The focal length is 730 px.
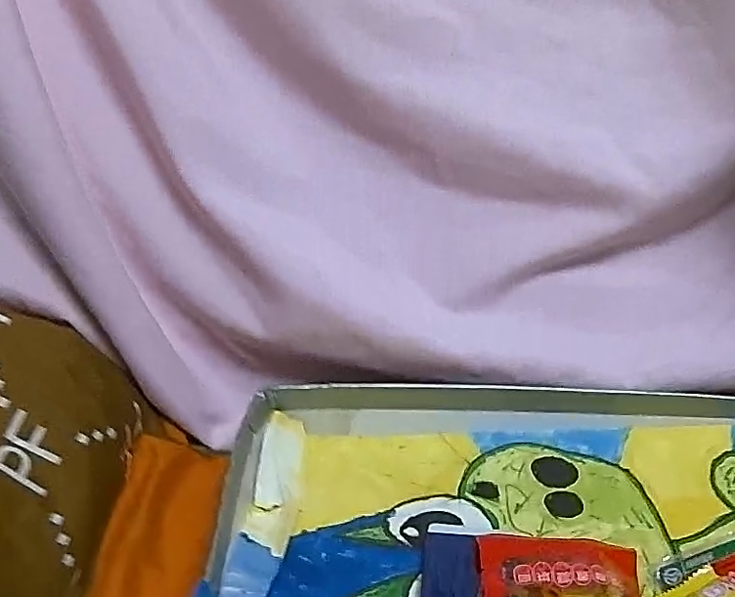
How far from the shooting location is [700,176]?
1.353ft

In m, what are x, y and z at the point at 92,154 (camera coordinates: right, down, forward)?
(-0.145, -0.081, 0.368)

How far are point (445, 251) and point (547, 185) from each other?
0.232 ft

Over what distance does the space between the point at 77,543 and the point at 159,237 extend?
0.562 ft

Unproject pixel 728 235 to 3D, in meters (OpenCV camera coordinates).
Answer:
(0.237, -0.050, 0.443)

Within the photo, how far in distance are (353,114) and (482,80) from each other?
7.5 cm

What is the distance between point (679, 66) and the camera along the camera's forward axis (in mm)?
419

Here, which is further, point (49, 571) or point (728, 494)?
point (728, 494)

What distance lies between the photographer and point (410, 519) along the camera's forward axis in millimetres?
342

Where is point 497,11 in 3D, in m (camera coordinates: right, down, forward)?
(0.075, -0.171, 0.403)

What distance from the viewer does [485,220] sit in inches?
16.04

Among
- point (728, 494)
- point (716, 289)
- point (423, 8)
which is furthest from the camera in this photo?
point (716, 289)

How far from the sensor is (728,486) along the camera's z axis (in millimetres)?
357

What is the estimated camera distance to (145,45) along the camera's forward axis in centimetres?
36.8

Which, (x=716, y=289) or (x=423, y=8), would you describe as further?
(x=716, y=289)

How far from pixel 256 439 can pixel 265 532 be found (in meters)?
0.056

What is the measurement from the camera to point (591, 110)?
408mm

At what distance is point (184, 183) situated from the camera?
372mm

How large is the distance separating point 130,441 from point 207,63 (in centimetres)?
20.6

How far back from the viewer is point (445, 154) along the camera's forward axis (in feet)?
1.310

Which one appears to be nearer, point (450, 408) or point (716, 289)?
point (450, 408)

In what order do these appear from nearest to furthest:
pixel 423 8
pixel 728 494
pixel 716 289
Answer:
pixel 728 494, pixel 423 8, pixel 716 289

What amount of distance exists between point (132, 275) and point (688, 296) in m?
0.330
